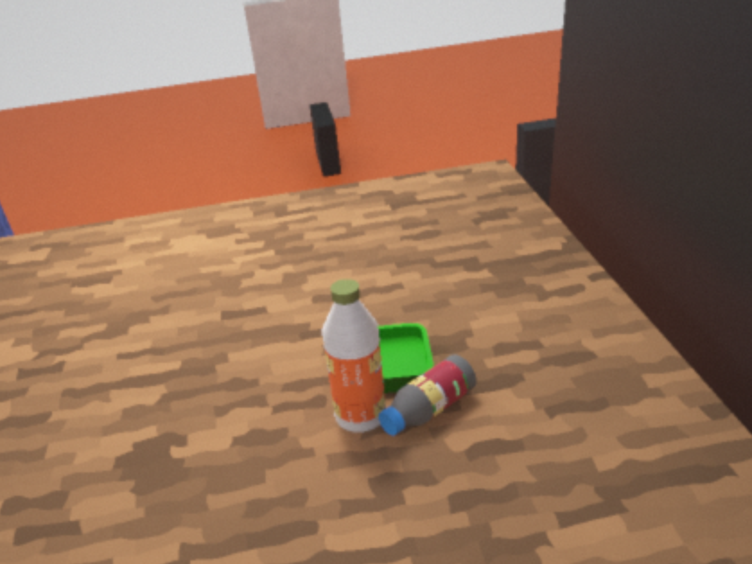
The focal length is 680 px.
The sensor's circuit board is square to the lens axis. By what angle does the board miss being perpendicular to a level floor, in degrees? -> 32°.
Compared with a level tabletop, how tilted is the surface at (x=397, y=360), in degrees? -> 0°.
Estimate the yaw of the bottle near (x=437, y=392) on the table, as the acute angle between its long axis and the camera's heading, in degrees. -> 51°.
